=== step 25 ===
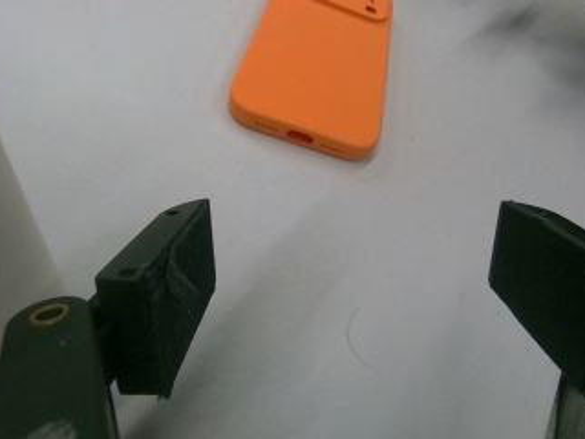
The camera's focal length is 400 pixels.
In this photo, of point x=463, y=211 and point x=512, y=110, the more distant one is point x=512, y=110.
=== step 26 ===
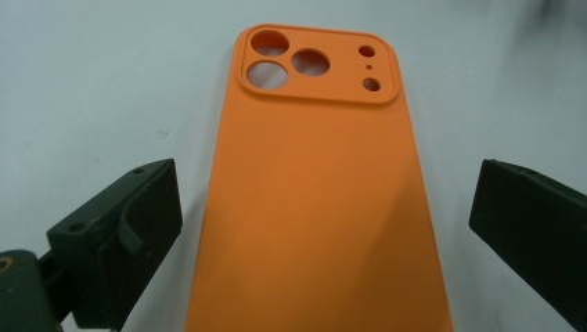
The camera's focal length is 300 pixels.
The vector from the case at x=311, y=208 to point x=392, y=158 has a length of 3.6 cm.
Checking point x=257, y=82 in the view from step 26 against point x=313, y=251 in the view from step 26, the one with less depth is point x=313, y=251 in the view from step 26.
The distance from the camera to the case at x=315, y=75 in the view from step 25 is 19.9 cm.
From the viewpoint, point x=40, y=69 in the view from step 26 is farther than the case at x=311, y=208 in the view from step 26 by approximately 3.4 cm.
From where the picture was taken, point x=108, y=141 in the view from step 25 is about 16.4 cm away.
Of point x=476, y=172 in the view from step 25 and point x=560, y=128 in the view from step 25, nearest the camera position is point x=476, y=172 in the view from step 25.
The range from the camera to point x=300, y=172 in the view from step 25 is 17.9 cm.
